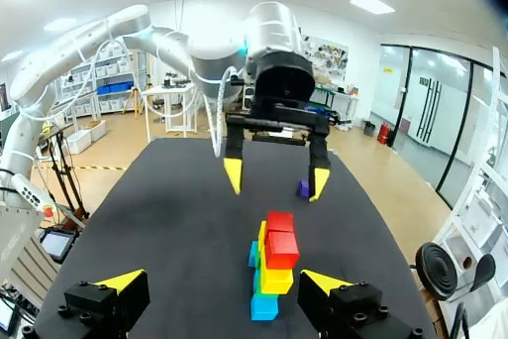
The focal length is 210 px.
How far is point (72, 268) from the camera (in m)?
0.274
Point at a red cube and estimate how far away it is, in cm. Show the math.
Position in the image: (280, 246)
Opposite edges: (281, 232), (281, 269)
Size in the image = 269 - 232 = 37 px
Physical size ~ 3.9 cm
Distance from the camera = focal length * physical size / size in the image = 210 * 3.9 / 37 = 22.1 cm
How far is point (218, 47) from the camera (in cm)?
27.5
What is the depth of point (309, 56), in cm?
344.9
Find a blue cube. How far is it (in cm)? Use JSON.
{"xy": [262, 303], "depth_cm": 24.0}
